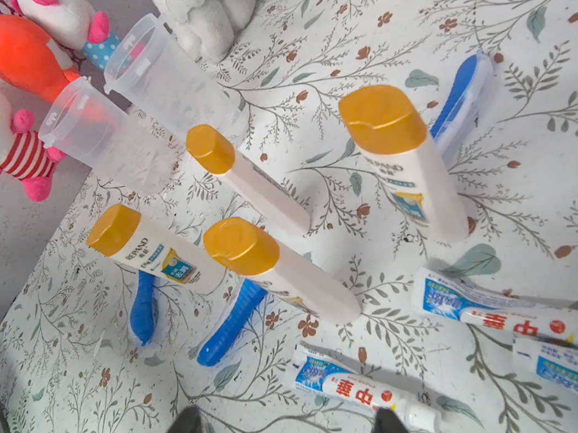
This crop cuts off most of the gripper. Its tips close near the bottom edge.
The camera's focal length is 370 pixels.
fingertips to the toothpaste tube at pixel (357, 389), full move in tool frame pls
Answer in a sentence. The gripper should go 4.1 cm right, 9.5 cm down and 9.4 cm forward.
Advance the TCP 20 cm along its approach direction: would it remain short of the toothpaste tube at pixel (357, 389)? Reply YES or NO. NO
